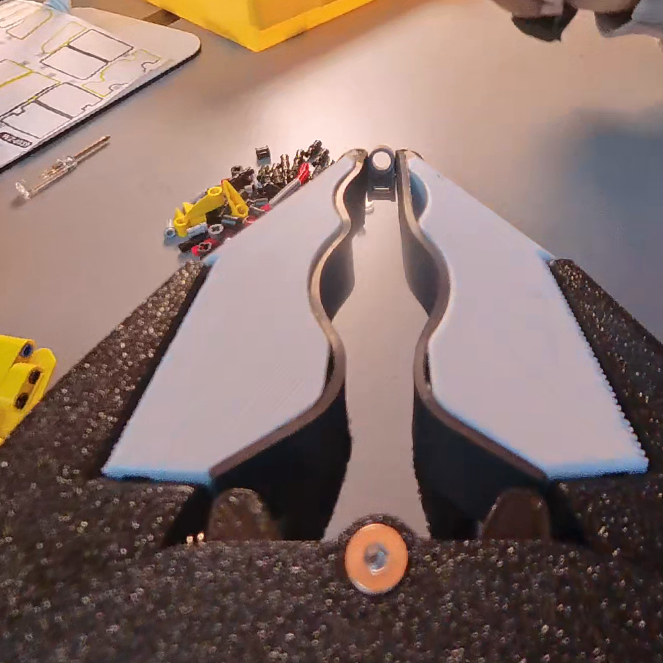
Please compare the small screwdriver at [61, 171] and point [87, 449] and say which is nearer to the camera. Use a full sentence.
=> Checking the small screwdriver at [61, 171] against point [87, 449], the one with less depth is point [87, 449].
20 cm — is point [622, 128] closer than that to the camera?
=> no
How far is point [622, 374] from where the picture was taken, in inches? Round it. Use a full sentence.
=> Seen from the camera, point [622, 374] lies at a depth of 3 in.
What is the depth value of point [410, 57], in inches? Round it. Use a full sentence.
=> Point [410, 57] sits 15 in from the camera.
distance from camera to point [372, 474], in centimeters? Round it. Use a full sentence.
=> The z-distance from the camera to point [372, 474] is 21 cm.
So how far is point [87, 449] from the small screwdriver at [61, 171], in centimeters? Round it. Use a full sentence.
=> The straight-line distance between point [87, 449] and the small screwdriver at [61, 171] is 30 cm.
